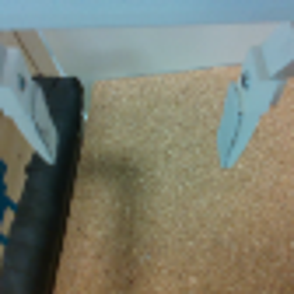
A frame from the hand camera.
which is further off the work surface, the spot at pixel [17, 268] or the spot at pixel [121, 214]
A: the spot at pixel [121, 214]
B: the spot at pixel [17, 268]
B: the spot at pixel [17, 268]
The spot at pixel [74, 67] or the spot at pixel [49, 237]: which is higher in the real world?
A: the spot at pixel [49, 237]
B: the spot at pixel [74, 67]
A: the spot at pixel [49, 237]
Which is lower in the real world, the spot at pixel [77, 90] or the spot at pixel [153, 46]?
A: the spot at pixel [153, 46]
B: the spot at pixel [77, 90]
A: the spot at pixel [153, 46]
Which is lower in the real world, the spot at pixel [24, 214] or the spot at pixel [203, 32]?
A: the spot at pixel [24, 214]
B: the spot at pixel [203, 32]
B: the spot at pixel [203, 32]
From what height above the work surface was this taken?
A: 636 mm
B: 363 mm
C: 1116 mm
B: 363 mm
